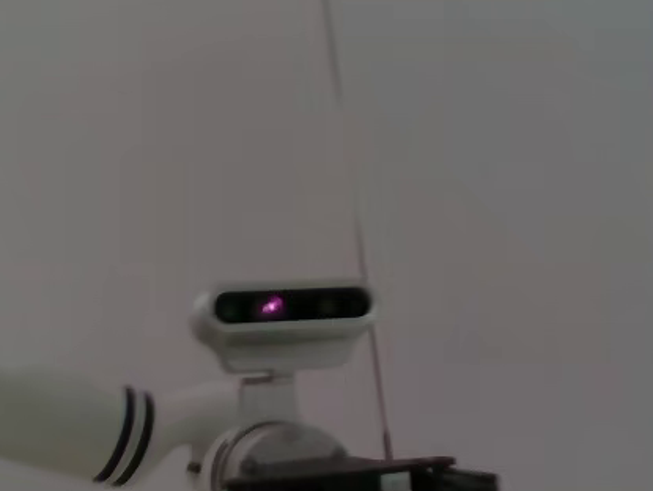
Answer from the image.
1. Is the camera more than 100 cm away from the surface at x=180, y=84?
No
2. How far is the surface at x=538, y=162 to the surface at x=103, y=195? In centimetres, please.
About 38.0 cm
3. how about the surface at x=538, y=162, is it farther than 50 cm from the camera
Yes
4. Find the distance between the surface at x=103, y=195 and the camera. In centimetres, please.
About 80.1 cm
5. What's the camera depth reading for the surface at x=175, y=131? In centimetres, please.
About 81.1 cm
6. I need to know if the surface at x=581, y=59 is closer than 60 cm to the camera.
No
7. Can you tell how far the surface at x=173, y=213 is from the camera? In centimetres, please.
About 80.7 cm
